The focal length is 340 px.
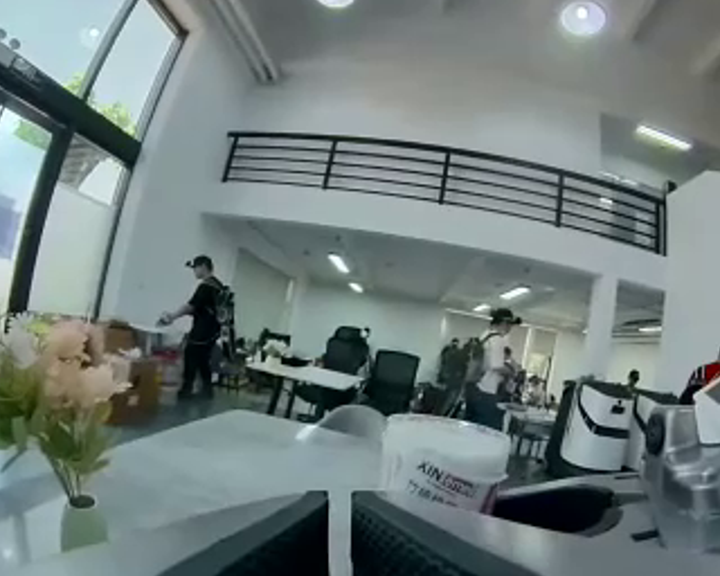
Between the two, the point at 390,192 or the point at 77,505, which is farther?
the point at 390,192

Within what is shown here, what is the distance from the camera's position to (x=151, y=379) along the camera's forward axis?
2775mm

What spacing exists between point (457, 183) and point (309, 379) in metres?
3.211

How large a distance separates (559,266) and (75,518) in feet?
14.495

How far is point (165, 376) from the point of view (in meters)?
3.066

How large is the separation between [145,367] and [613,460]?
4.452 m

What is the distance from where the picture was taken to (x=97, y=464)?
0.258 m

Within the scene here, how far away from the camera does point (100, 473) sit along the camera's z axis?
468 mm

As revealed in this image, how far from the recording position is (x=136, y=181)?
3.286 meters

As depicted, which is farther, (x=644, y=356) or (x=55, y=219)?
(x=644, y=356)

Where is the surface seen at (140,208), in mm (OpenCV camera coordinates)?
(-2337, -912, 3253)

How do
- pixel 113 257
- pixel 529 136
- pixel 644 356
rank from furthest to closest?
pixel 644 356 > pixel 529 136 > pixel 113 257

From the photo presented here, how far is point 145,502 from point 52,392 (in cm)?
35.5

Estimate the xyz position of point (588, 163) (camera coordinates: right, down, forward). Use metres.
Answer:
(3.029, -1.717, 4.036)

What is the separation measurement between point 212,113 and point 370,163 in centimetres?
222.7

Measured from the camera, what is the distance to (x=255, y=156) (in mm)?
4598

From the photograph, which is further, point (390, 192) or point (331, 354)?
point (390, 192)

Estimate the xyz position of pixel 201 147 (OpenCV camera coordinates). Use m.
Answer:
(-2.039, -1.884, 4.089)

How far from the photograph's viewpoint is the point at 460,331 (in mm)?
6265

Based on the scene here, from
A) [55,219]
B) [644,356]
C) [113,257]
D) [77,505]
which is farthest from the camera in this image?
[644,356]

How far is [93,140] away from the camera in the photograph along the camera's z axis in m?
2.695

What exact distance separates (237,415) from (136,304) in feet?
10.139

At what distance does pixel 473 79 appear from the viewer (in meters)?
4.333
